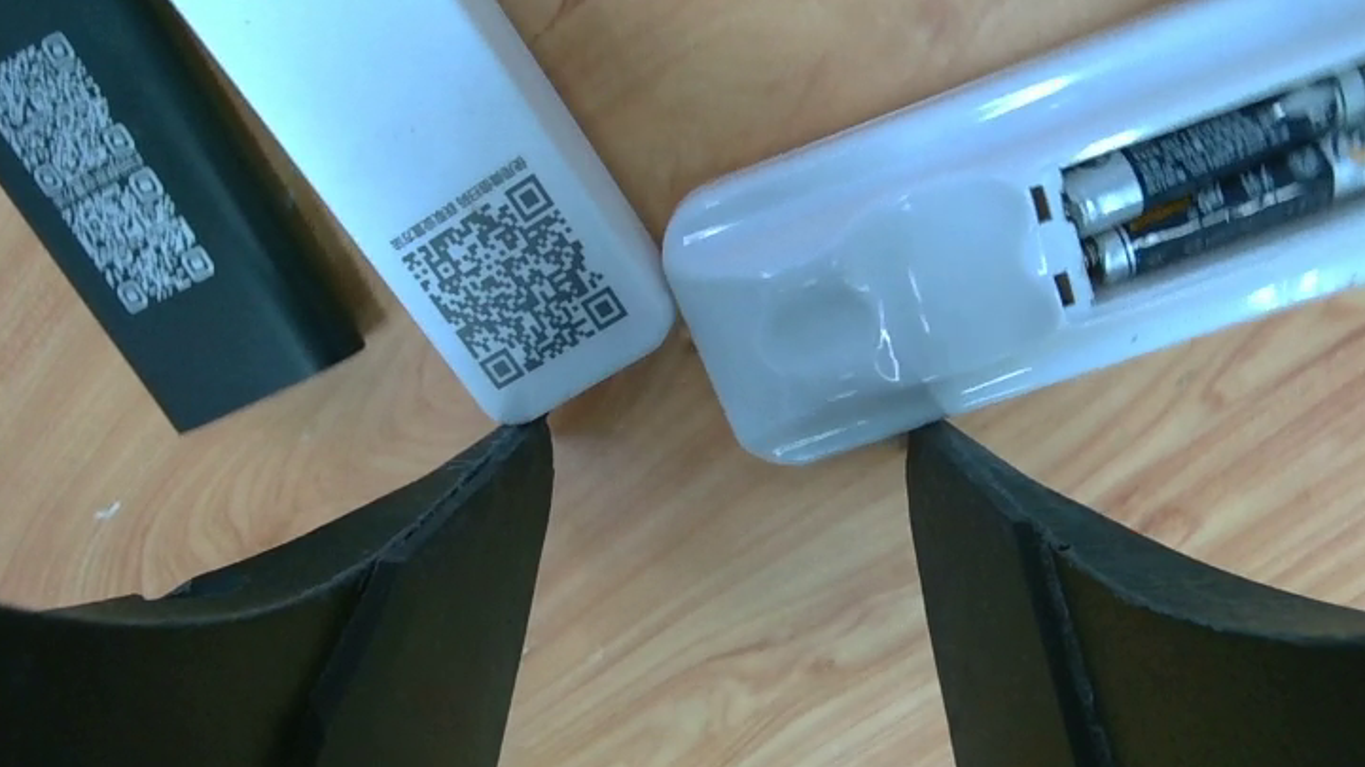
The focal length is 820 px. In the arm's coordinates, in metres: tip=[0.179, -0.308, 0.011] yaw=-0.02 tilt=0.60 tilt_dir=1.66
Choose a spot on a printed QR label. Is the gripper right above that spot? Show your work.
Printed QR label: pixel (38, 93)
Going straight down, the gripper lands at: (729, 417)
Offset right in the image: about -0.106 m
Offset up in the image: about 0.057 m
Image right, in the arm's axes = (cos(yaw), sin(yaw)) = (cos(-0.02), sin(-0.02)) = (1.000, -0.020)
Image up, in the arm's axes = (-sin(yaw), cos(yaw)) = (0.020, 1.000)
Move = offset right * image right + offset up * image up = -0.106 * (1.000, -0.020) + 0.057 * (0.020, 1.000) = (-0.105, 0.059) m
New position = tip + move = (0.179, -0.308) + (-0.105, 0.059) = (0.074, -0.249) m
Distance to move = sqrt((-0.105)^2 + 0.059^2) = 0.120 m
Lined up (within 0.02 m)? 0.120 >= 0.02, so no
